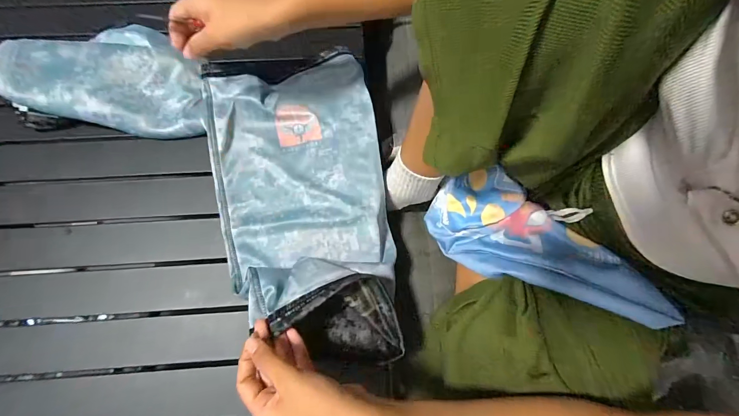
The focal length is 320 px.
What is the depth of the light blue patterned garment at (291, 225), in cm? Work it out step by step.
Edges: (279, 60), (327, 358)
Real span ≈ 36.9 cm
Span in the image = √((327 − 279)² + (358 − 60)²) = 302 px
Depth = focal length × real span ÷ span in the image = 320 × 36.9 ÷ 302 = 39.1 cm
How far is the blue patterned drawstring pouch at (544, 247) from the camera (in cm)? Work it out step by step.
Edges: (451, 178), (654, 329)
Real span ≈ 31.2 cm
Span in the image = √((654 − 451)² + (329 − 178)²) = 253 px
Depth = focal length × real span ÷ span in the image = 320 × 31.2 ÷ 253 = 39.5 cm
